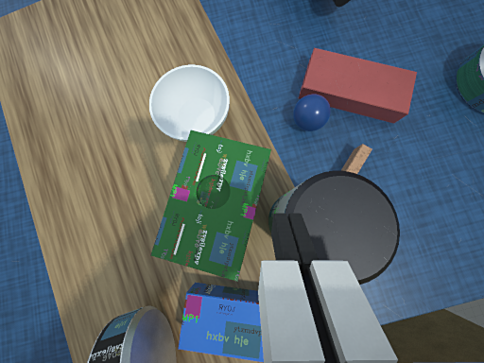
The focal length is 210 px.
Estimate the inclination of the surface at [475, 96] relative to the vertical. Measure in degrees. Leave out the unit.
0
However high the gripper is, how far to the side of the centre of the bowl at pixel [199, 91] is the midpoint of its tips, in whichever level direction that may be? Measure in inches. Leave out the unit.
6
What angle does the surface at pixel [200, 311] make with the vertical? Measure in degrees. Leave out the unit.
90
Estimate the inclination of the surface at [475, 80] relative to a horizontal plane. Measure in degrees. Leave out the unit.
90
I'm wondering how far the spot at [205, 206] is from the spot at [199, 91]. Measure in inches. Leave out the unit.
6
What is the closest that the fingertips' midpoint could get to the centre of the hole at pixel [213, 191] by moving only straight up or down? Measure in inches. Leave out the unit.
2
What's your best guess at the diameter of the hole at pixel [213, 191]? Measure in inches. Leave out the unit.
1
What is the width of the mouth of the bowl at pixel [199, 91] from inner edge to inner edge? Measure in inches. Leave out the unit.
3
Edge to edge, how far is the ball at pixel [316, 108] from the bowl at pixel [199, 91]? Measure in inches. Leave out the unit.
3
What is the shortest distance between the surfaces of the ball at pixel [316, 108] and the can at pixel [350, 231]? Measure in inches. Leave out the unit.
3
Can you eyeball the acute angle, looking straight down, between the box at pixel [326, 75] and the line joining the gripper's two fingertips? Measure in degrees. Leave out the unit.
17
